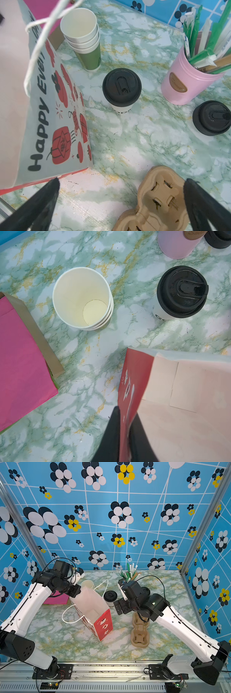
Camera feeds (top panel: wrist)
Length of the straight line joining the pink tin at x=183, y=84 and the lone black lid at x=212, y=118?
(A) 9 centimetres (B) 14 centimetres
B
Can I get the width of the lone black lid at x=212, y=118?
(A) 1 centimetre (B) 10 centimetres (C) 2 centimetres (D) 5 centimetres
B
